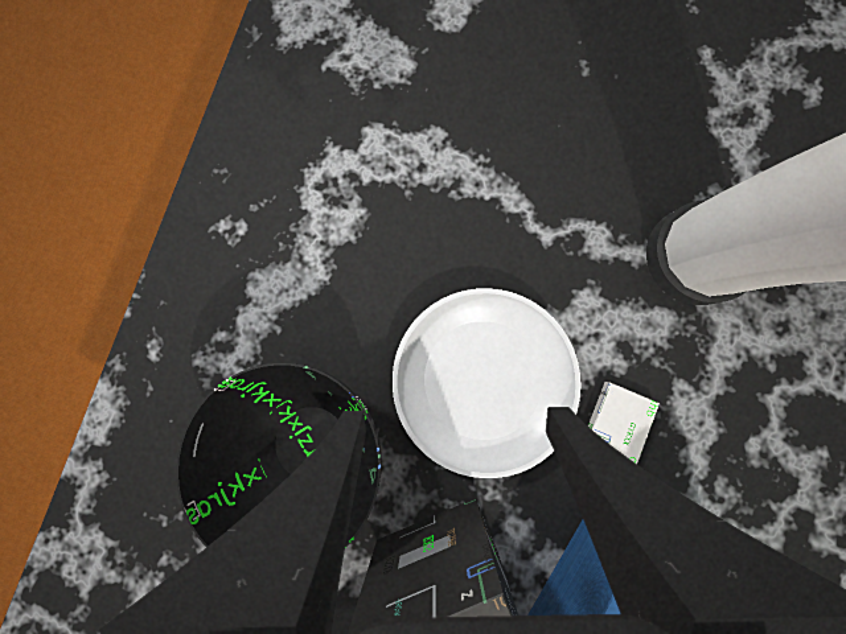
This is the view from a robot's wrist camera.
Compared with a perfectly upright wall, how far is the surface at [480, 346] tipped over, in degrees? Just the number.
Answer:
90
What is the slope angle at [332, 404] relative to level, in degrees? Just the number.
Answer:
45
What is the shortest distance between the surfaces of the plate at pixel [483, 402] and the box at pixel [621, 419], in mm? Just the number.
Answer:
22
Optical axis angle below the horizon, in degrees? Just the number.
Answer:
84
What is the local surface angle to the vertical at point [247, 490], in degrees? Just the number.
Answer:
36
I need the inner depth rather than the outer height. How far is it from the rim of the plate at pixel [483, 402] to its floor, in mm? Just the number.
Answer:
18
